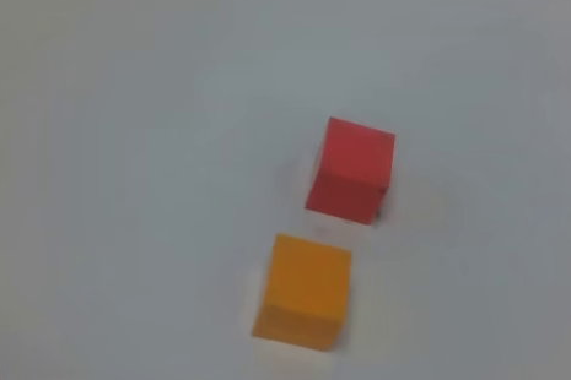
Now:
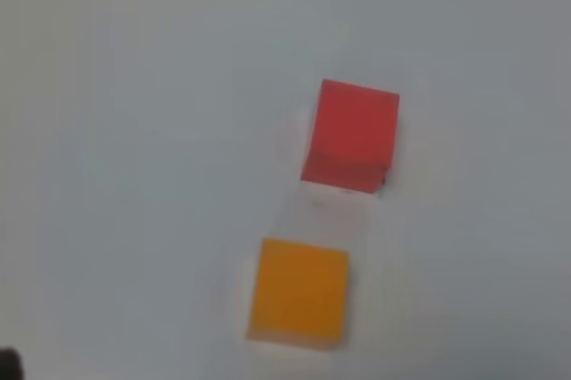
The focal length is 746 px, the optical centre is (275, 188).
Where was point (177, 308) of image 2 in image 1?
[191, 304]
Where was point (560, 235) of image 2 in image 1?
[535, 273]
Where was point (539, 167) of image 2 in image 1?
[514, 216]
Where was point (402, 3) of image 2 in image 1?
[392, 82]
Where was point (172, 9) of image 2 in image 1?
[196, 68]
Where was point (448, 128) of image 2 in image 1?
[434, 179]
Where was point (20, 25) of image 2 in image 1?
[64, 68]
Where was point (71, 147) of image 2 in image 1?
[102, 165]
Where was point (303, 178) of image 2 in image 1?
[307, 206]
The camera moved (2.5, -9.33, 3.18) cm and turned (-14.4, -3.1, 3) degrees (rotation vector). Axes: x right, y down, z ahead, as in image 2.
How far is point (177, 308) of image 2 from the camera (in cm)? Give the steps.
In image 1: (191, 304)
Lens distortion: small
Corrected for the turn = (191, 304) rotated by (14.4, 3.1, -3) degrees = (234, 118)
Parallax in y = 118 - 308 = -190 px
Pixels from centre = 118 - 188 = -70 px
Depth = (focal length * move down - pixels from centre * move ahead) / parallax = (746 * (-9.33) - (-70) * 3.18) / (-190) = (-6960.18 - (-222.6)) / (-190) = -6737.58 / (-190) = 35.5 cm
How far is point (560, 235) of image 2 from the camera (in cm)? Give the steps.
In image 1: (535, 273)
Lens distortion: small
Corrected for the turn = (535, 273) rotated by (14.4, 3.1, -3) degrees = (582, 69)
Parallax in y = 69 - 235 = -166 px
Pixels from centre = 69 - 188 = -119 px
Depth = (focal length * move down - pixels from centre * move ahead) / parallax = (746 * (-9.33) - (-119) * 3.18) / (-166) = (-6960.18 - (-378.42)) / (-166) = -6581.76 / (-166) = 39.6 cm
